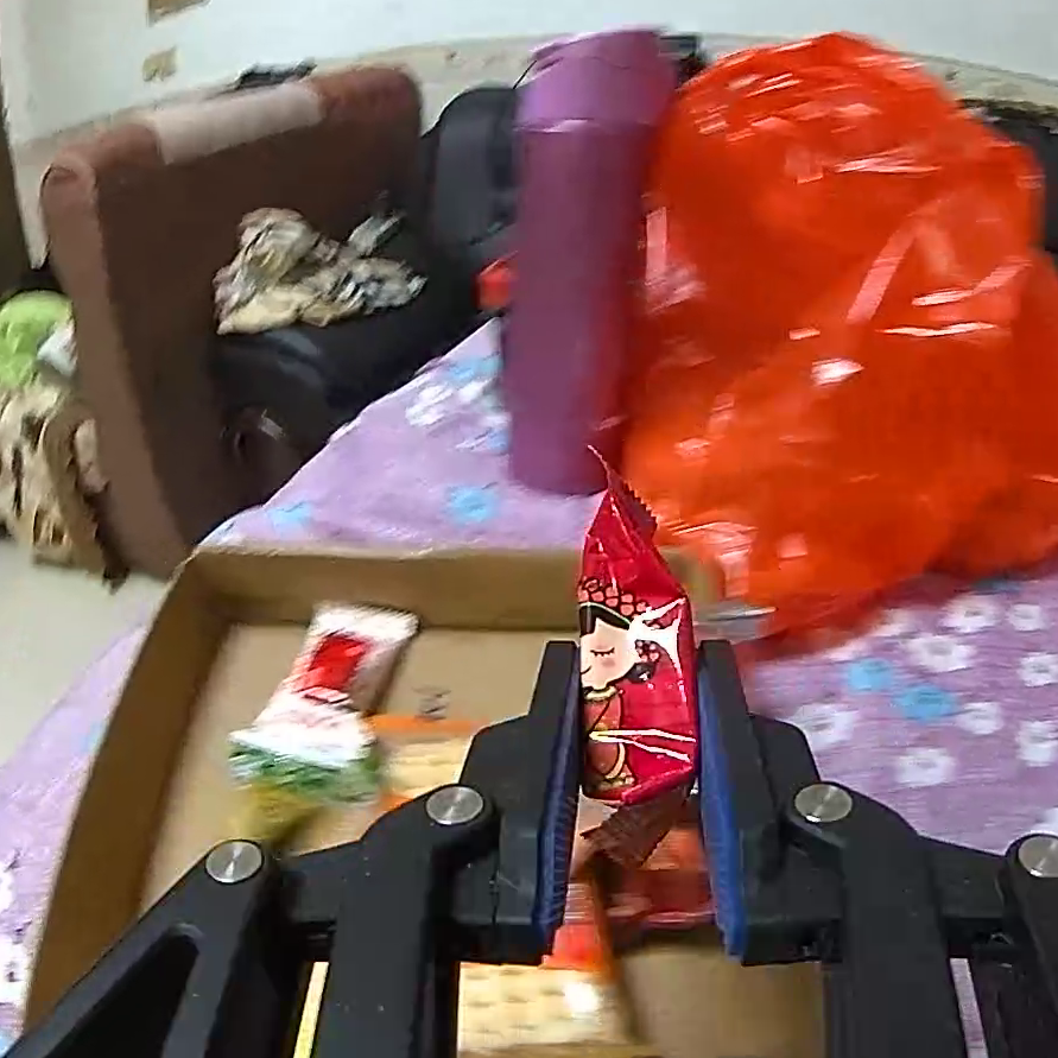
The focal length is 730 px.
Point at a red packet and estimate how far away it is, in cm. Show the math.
Position in the image: (631, 606)
Opposite edges: (579, 639), (693, 636)
Apparent size = √((693 - 579)² + (639 - 636)²) = 114 px
True size ≈ 1.8 cm
Depth = focal length · true size / apparent size = 730 · 1.8 / 114 = 11.5 cm
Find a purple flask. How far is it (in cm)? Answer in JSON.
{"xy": [591, 107], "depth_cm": 28.5}
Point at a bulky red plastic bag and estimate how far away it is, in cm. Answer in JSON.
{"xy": [868, 392], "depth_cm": 25.8}
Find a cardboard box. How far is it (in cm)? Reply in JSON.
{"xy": [222, 644], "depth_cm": 25.9}
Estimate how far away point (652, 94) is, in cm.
29.0
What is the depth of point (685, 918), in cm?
17.3
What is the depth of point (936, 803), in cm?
22.0
